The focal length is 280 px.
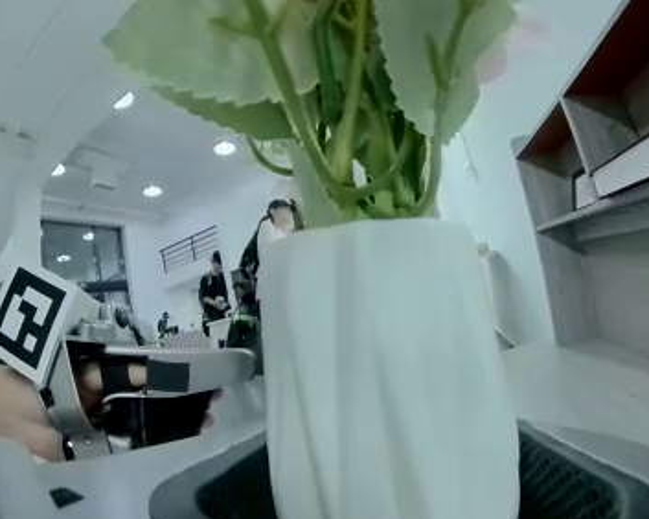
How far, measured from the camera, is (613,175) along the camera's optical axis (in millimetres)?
244

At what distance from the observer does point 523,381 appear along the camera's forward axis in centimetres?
45.9

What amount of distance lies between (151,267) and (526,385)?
7977mm

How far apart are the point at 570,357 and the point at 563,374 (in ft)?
0.32

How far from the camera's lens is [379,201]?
0.286ft

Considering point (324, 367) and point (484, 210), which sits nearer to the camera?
point (324, 367)

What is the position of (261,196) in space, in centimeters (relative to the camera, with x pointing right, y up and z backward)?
(-108.0, 107.9, -489.9)

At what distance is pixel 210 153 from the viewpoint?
17.601 feet

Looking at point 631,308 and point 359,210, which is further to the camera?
point 631,308

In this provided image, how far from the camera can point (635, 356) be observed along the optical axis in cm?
32.9

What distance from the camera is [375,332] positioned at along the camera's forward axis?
0.07 meters

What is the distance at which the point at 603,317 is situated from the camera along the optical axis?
46.5 centimetres

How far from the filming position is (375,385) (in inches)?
2.51

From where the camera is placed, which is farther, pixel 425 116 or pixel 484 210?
pixel 484 210

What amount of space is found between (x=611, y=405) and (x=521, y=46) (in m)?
1.00

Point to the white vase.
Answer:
(388,429)

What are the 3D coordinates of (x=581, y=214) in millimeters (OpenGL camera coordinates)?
(462, 101, -371)

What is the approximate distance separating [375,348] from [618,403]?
1.708 feet
